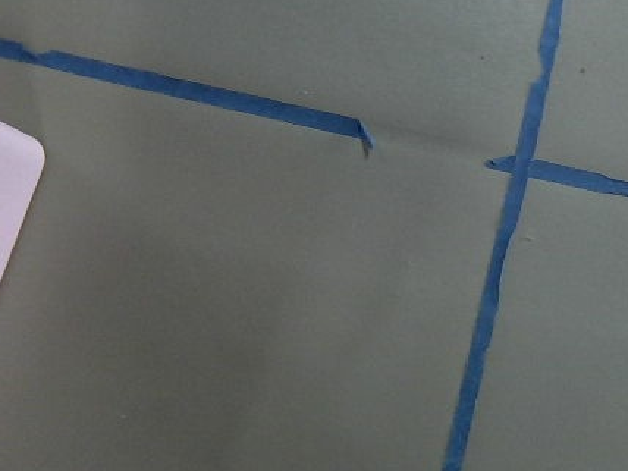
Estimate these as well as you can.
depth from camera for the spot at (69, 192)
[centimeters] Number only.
37.1
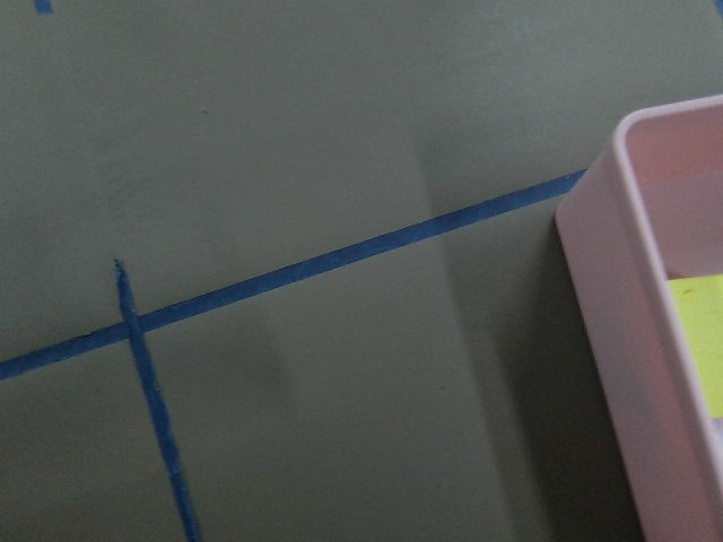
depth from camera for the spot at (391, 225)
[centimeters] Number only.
30.6
